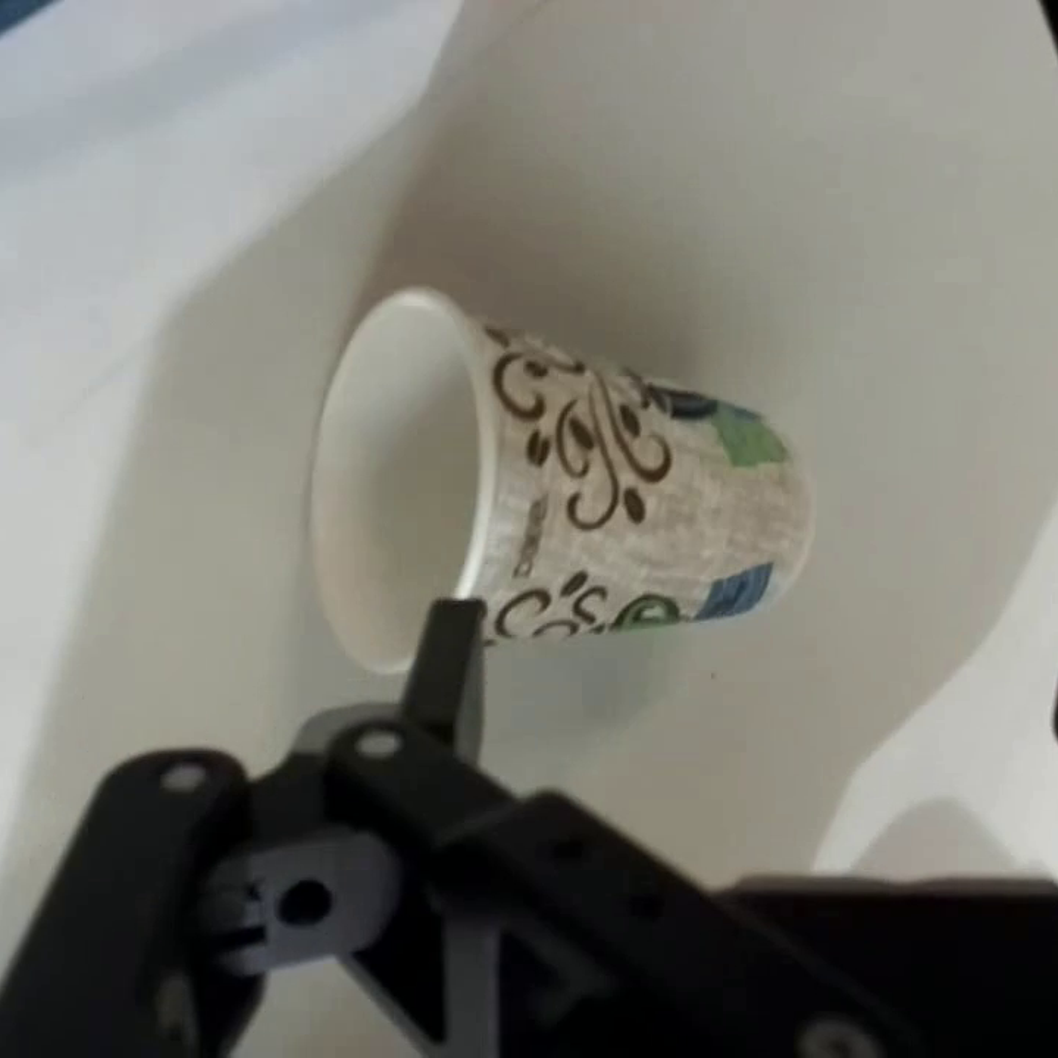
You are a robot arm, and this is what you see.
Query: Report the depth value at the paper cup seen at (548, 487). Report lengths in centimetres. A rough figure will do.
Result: Looks like 23 centimetres.
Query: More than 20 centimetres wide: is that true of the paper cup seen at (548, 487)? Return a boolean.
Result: False
